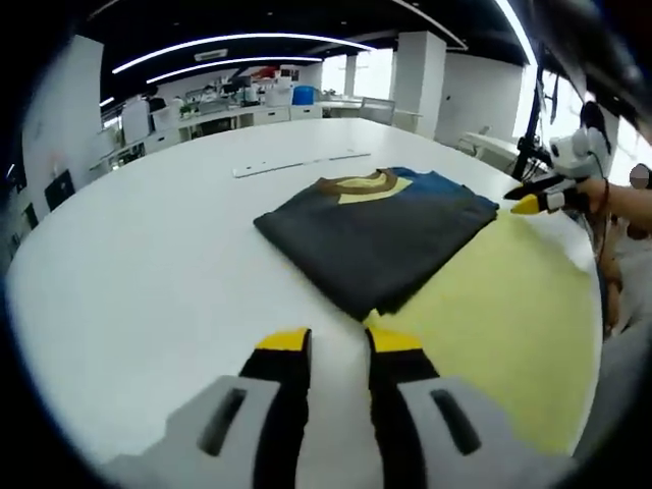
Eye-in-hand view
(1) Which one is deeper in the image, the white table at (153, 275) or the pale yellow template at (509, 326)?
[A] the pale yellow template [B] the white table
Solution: B
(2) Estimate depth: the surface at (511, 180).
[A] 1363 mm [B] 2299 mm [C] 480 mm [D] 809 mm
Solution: C
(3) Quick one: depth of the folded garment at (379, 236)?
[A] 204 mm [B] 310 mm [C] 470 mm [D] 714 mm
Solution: A
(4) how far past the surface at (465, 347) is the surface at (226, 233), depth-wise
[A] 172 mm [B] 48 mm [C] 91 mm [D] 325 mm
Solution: C
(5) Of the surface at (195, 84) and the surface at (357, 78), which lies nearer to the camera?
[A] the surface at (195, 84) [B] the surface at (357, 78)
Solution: A
